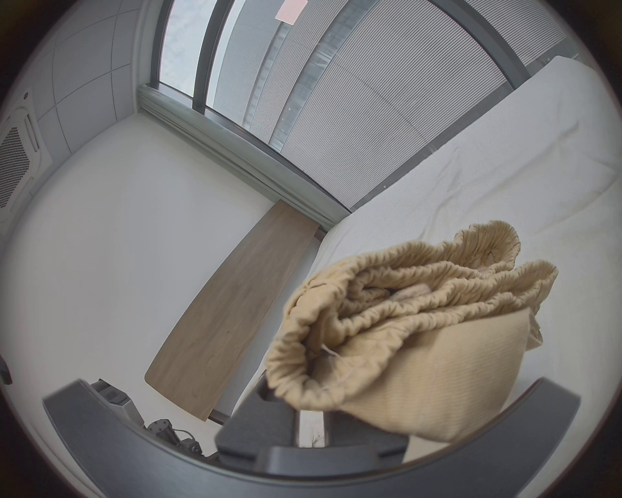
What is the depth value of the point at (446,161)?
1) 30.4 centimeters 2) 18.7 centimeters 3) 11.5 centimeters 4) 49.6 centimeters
4

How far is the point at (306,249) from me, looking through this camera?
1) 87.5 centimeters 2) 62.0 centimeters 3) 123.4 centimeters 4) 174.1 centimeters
3

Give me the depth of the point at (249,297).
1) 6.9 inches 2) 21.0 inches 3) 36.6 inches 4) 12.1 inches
3

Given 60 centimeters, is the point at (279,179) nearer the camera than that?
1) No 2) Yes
1

